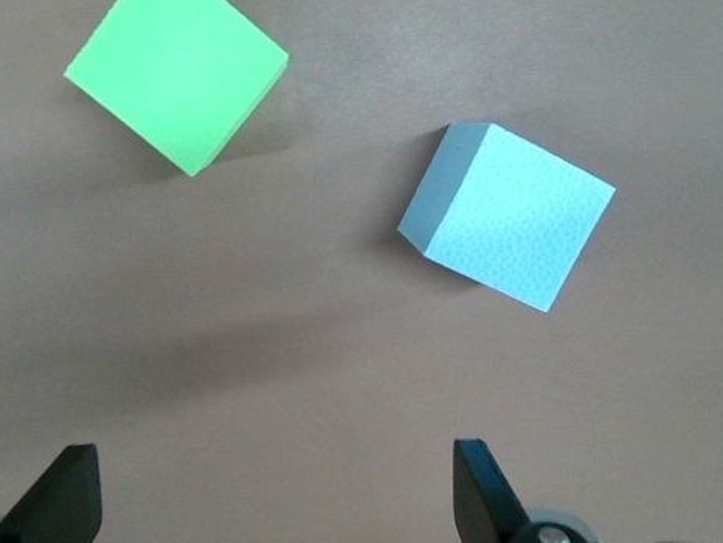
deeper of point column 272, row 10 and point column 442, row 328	Point column 442, row 328
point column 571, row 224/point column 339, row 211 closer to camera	Point column 571, row 224
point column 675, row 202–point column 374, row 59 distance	17 cm
